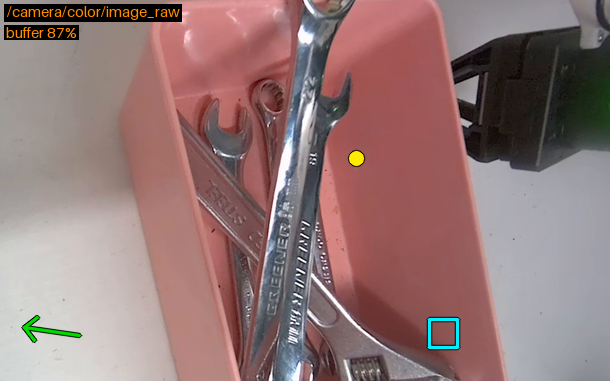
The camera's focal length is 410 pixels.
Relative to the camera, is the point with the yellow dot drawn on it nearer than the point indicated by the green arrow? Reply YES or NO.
NO
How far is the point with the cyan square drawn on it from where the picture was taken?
0.259 m
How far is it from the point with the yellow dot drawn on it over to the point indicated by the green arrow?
0.219 m
